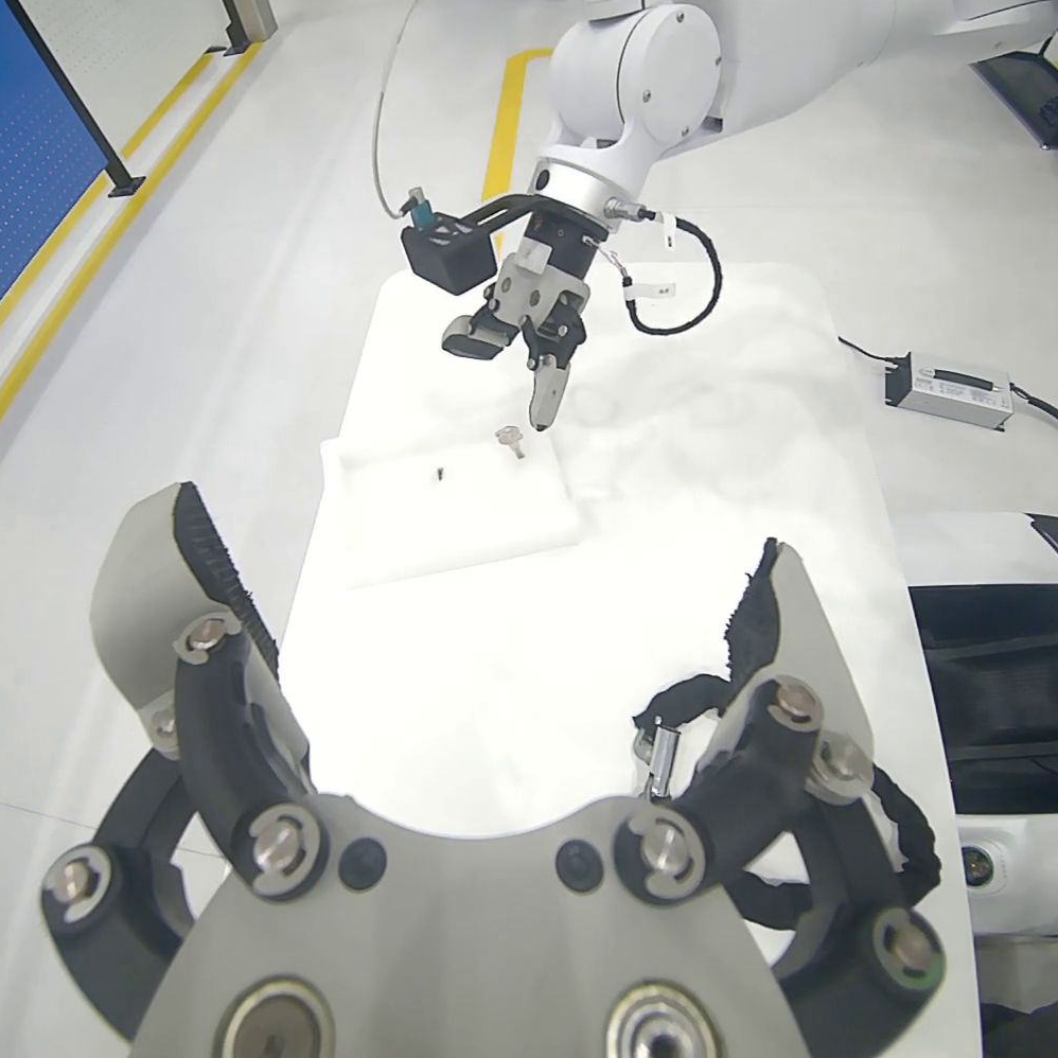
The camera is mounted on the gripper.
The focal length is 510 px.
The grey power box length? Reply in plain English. The longest side of the grey power box is approximately 1.0 ft.
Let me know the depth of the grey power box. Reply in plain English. The distance from the camera to the grey power box is 4.0 ft.
